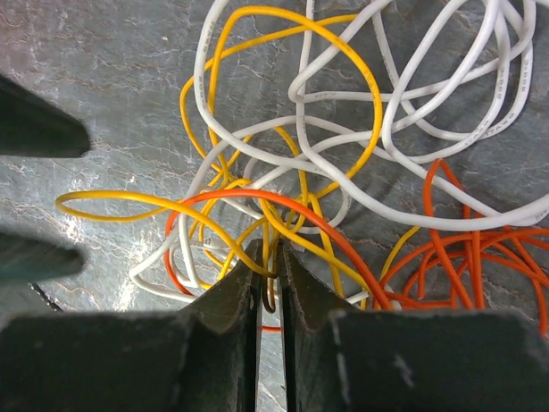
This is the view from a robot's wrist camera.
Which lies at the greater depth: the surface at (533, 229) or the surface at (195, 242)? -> The surface at (195, 242)
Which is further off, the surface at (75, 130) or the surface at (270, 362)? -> The surface at (270, 362)
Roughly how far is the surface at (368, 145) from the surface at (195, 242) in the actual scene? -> 0.097 metres
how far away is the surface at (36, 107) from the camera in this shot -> 0.099 metres
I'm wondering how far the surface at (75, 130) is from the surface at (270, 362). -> 0.133 metres
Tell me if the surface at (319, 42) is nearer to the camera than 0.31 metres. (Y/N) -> Y
